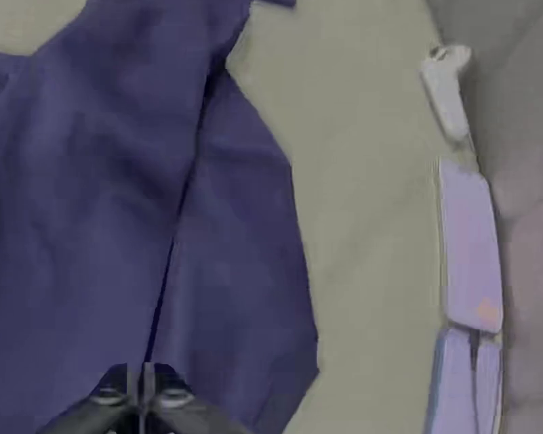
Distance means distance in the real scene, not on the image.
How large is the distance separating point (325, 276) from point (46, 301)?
18.7cm

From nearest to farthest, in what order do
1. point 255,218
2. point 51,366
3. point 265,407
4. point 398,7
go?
point 51,366 < point 265,407 < point 255,218 < point 398,7

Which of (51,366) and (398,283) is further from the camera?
(398,283)

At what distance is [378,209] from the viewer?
0.317 metres

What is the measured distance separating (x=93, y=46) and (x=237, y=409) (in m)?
0.284

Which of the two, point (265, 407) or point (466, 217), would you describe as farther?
point (466, 217)

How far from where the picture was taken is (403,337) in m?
0.279

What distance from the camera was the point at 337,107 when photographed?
13.76 inches

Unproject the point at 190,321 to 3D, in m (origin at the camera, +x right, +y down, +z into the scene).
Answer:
(-0.046, 0.063, 0.222)

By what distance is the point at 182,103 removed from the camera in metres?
0.277

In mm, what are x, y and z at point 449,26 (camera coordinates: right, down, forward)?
(267, -250, 475)

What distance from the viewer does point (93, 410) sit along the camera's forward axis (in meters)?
0.075

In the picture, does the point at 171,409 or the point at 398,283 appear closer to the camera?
the point at 171,409

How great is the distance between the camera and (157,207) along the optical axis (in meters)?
0.242

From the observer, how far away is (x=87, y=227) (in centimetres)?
22.1

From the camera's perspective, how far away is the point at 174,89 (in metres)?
0.280

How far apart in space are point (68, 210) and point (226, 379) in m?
0.145

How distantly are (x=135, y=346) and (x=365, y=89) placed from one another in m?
0.315

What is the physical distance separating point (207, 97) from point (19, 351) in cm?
23.1

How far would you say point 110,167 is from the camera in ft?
0.783

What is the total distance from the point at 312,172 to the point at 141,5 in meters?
0.212

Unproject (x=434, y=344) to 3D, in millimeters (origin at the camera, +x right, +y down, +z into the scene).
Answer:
(134, 98, 287)

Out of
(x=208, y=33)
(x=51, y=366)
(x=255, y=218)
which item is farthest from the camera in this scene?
(x=208, y=33)
